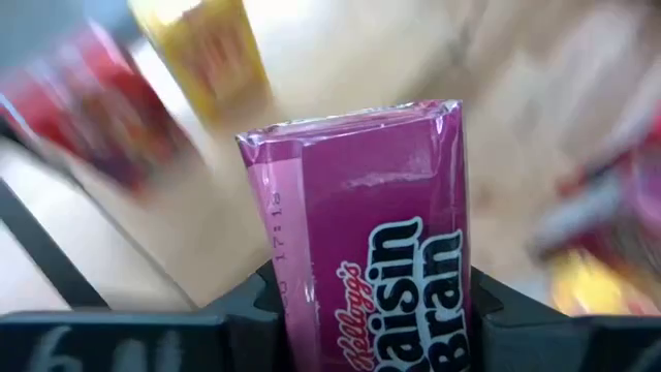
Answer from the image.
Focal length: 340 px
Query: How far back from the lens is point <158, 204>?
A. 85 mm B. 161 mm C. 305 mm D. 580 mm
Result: C
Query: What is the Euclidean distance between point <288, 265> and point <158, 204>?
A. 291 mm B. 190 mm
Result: A
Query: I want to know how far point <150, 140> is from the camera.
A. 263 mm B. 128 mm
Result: A
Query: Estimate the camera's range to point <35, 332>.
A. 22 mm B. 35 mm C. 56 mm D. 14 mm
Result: B
